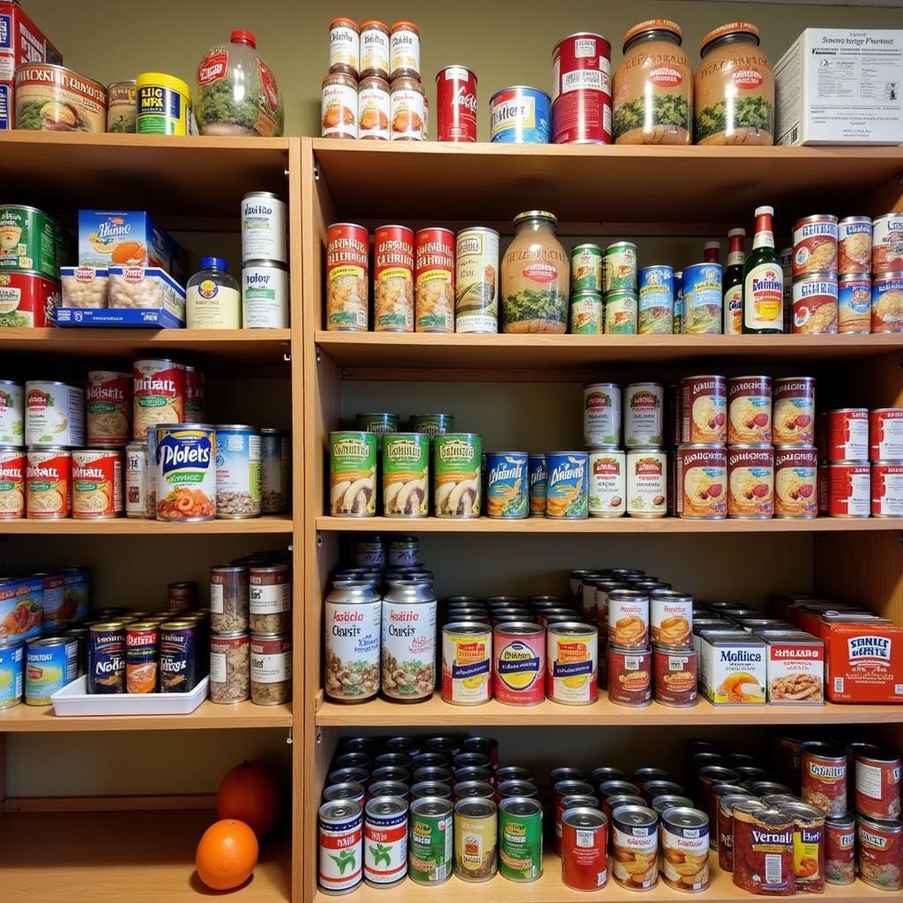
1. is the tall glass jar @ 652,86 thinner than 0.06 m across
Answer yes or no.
No
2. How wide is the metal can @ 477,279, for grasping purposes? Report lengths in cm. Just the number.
7.1
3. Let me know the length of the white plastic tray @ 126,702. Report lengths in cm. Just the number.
25.1
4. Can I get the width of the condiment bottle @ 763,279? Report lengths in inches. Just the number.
2.6
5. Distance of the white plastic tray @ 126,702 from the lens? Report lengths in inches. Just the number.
45.5
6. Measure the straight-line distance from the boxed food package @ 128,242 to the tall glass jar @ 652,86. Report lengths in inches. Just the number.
36.0
